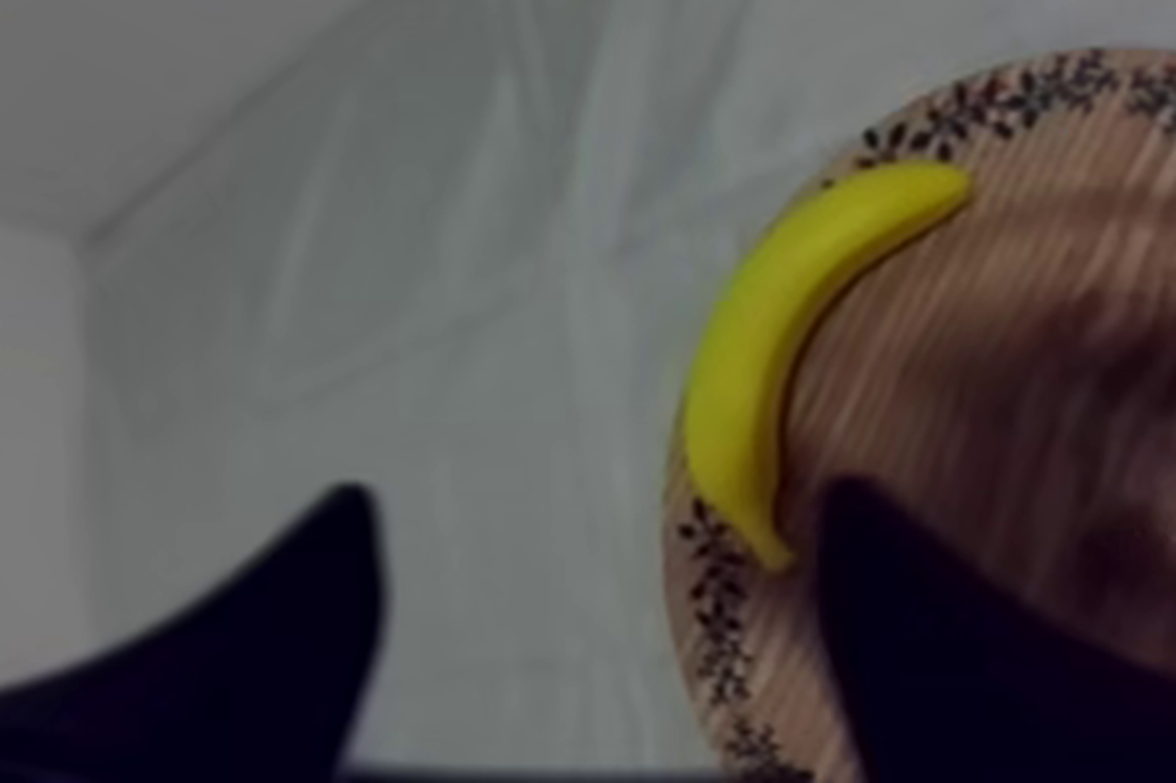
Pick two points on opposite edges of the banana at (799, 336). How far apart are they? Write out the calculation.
Actual size ≈ 12.9 cm
Edges: (716, 509), (882, 165)
Apparent size = √((882 − 716)² + (509 − 165)²) = 382 px
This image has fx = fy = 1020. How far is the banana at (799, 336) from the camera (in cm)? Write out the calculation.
Distance from the camera = focal length × actual size ÷ apparent size = 1020 × 12.9 ÷ 382 = 34.4 cm
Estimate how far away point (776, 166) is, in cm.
38.7
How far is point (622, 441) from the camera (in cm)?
40.5
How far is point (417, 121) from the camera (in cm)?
51.3
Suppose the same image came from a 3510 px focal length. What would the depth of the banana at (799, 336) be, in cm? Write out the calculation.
Distance from the camera = focal length × actual size ÷ apparent size = 3510 × 12.9 ÷ 382 = 118.5 cm
